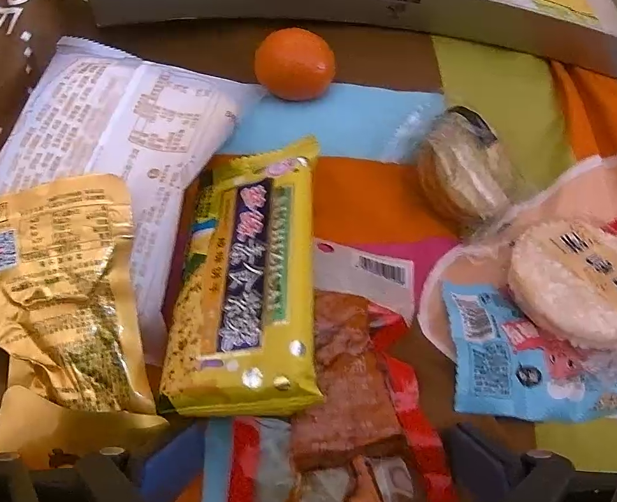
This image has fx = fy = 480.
For my depth test, please say which of the surface at [514, 59] and the surface at [299, 185] is the farther object. -> surface at [514, 59]
How far off is the surface at [560, 333] from the surface at [359, 273]? (Unit: centimeters) -> 8.5
how about the surface at [145, 192], is it farther than 41 cm from the camera
Return a boolean. -> false
What's the depth of the surface at [9, 480] in this frame? (Unit: centimeters) -> 7.3
